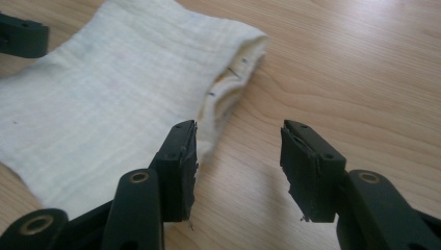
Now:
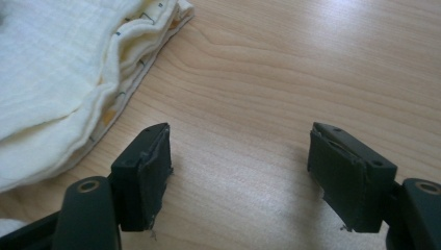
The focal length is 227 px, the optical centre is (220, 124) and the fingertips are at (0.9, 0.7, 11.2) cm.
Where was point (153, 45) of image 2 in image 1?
[236, 97]
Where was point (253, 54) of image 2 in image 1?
[327, 105]
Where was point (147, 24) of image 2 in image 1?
[235, 81]
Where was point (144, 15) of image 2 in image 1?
[229, 70]
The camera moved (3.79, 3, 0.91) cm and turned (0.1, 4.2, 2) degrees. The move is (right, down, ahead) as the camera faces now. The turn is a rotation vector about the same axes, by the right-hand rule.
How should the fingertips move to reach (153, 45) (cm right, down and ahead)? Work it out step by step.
In image 1: (236, 97)
Lens distortion: small
With the camera's turn undone = (236, 97) rotated by (-0.1, -4.2, -2) degrees = (218, 97)
Shift in x = 218 - 153 = 65 px
Pixels from centre = 218 - 220 = -2 px
Depth = (focal length × move right - pixels from centre × move ahead) / shift = (227 × 3.79 - (-2) × 0.91) / 65 = (860.33 - (-1.82)) / 65 = 862.15 / 65 = 13.3 cm
Right of the camera = (x - centre x) × depth / focal length = (153 - 220) × 13.3 / 227 = -3.9 cm
Down from the camera = (y - centre y) × depth / focal length = (45 - 124) × 13.3 / 227 = -4.6 cm
Offset = (right, down, depth) - fingertips = (-3.9, -4.6, 13.3) - (0.9, 0.7, 11.2) = (-4.8, -5.3, 2.1) cm
Between the fingers? no
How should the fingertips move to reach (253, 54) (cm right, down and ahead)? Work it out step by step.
In image 1: (327, 105)
Lens distortion: small
With the camera's turn undone = (327, 105) rotated by (-0.1, -4.2, -2) degrees = (307, 103)
Shift in x = 307 - 253 = 54 px
Pixels from centre = 307 - 220 = 87 px
Depth = (focal length × move right - pixels from centre × move ahead) / shift = (227 × 3.79 - 87 × 0.91) / 54 = (860.33 - 79.17) / 54 = 781.16 / 54 = 14.5 cm
Right of the camera = (x - centre x) × depth / focal length = (253 - 220) × 14.5 / 227 = 2.1 cm
Down from the camera = (y - centre y) × depth / focal length = (54 - 124) × 14.5 / 227 = -4.5 cm
Offset = (right, down, depth) - fingertips = (2.1, -4.5, 14.5) - (0.9, 0.7, 11.2) = (1.2, -5.2, 3.3) cm
Between the fingers? no
